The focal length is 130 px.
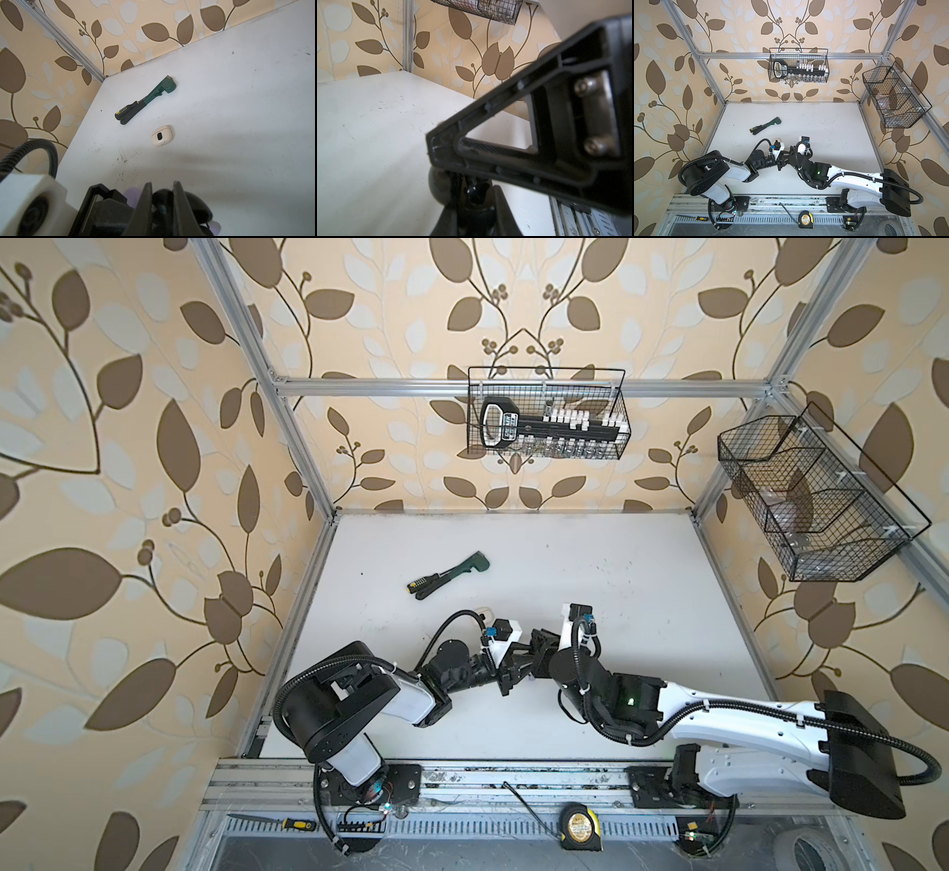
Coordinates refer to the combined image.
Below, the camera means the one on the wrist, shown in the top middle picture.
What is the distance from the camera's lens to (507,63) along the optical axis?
595mm

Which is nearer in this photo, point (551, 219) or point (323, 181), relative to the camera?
point (323, 181)

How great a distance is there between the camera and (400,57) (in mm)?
692

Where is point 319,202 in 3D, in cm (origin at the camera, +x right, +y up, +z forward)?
(-20.9, -10.7, 18.3)

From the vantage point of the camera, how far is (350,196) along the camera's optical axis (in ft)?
0.65

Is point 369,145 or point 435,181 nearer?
point 435,181

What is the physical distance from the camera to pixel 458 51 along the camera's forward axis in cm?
64.5

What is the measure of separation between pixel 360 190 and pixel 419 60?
2.188ft

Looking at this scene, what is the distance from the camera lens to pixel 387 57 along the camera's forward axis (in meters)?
0.63

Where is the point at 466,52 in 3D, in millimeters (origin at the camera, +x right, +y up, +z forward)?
(-40, 295, 635)

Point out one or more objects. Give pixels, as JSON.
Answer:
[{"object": "side wire basket", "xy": [482, 7]}]

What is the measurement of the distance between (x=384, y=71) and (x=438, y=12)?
36.4cm

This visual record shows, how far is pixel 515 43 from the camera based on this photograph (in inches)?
21.91

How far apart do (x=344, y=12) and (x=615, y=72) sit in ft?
2.24

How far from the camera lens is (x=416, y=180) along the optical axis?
244 mm

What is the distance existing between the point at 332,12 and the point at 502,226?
666mm

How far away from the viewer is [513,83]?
0.169 ft

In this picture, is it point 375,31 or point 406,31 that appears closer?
point 375,31
